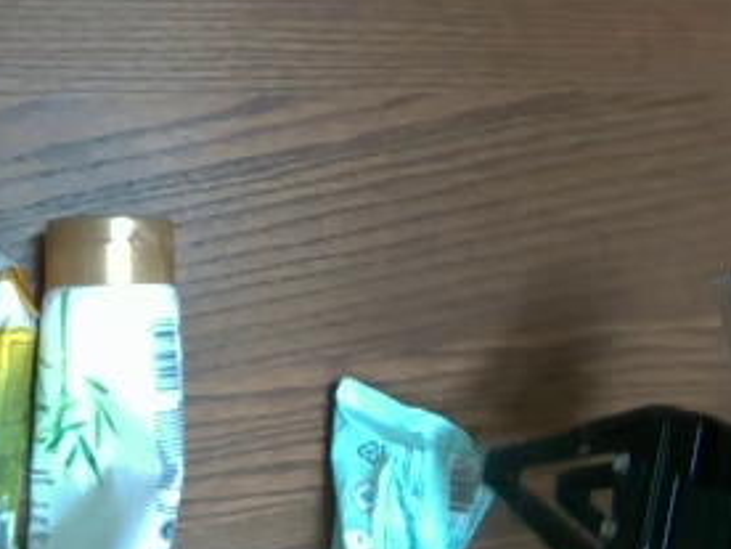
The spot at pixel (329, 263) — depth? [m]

Looks like 0.386 m.

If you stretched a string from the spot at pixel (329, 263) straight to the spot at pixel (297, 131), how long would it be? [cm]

I'd say 6.1 cm.

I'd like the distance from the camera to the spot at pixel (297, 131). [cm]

The depth is 38.5 cm.

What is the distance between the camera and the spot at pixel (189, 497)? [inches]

About 13.7 in.

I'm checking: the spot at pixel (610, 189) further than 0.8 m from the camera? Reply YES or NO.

NO

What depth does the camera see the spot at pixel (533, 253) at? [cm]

About 43.7 cm from the camera.

